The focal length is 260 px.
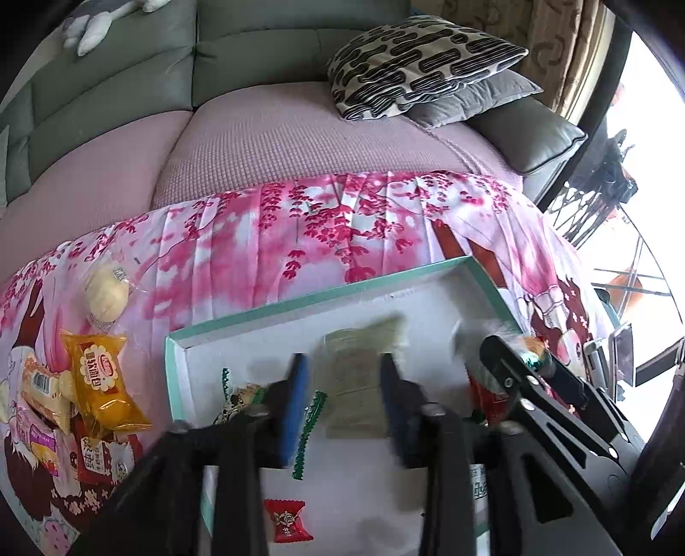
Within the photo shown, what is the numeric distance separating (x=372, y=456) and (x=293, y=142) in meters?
0.427

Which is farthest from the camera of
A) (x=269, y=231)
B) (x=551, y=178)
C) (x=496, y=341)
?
(x=551, y=178)

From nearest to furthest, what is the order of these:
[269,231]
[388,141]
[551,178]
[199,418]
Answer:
[199,418] < [269,231] < [388,141] < [551,178]

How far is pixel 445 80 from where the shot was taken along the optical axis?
1.122 ft

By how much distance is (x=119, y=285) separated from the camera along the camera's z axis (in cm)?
18.6

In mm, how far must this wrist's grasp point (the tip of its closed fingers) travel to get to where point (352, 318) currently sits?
96

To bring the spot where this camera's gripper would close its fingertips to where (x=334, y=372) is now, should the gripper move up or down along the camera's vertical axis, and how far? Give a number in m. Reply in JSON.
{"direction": "down", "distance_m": 0.024}

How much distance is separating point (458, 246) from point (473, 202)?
0.361 ft

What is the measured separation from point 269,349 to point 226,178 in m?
0.265

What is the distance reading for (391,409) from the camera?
0.090 metres

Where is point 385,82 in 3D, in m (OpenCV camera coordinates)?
(0.084, -0.401, 0.374)

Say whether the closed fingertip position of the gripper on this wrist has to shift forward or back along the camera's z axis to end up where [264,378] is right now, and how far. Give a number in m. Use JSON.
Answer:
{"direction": "forward", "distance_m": 0.059}

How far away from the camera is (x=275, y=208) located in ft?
0.927

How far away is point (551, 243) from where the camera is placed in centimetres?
32.5

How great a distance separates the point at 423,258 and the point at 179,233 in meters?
0.278

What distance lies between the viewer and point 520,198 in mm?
382

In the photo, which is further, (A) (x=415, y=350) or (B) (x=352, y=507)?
(A) (x=415, y=350)

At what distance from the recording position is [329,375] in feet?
0.642

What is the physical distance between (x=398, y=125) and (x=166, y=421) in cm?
56.6

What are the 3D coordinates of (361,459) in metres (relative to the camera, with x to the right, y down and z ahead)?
(0.015, 0.122, 0.166)

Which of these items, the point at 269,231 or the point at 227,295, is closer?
the point at 227,295

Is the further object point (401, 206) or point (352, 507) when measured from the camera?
point (401, 206)

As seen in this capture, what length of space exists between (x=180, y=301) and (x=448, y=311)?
256mm

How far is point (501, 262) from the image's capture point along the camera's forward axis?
28.6 centimetres

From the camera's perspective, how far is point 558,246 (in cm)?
32.5

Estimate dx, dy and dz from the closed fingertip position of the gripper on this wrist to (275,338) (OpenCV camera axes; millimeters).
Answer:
(-54, 1, 77)

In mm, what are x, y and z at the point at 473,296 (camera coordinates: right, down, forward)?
(136, 2, 247)
